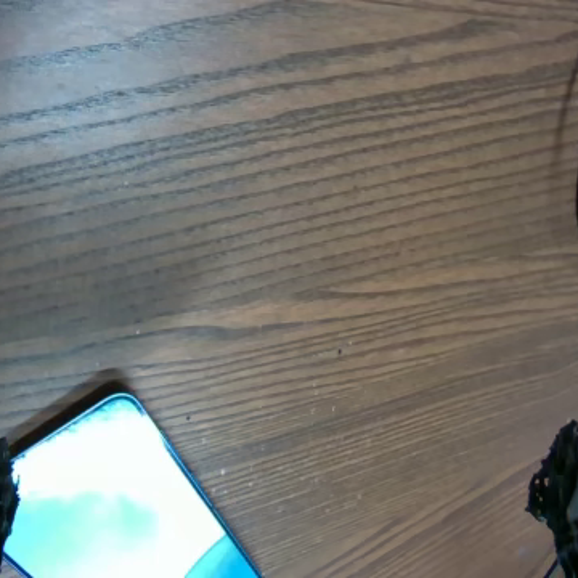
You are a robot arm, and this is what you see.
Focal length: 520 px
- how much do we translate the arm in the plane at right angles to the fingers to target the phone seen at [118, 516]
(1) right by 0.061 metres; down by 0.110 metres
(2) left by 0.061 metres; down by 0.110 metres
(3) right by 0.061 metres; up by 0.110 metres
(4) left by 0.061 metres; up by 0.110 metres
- (2) left by 0.061 metres; down by 0.110 metres
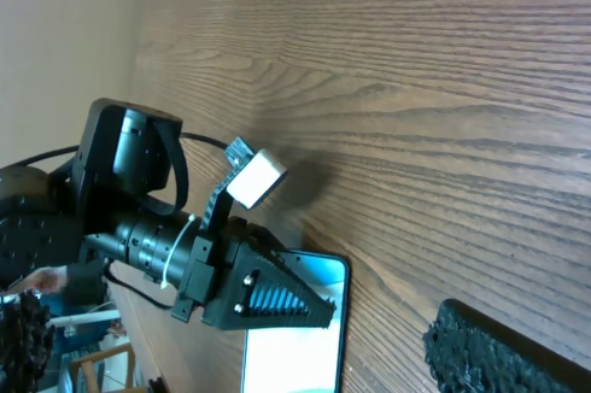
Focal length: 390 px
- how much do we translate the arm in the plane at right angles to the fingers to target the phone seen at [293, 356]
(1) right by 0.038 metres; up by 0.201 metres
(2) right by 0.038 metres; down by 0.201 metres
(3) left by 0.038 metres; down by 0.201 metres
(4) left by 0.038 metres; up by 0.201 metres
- (2) right by 0.038 metres; down by 0.201 metres
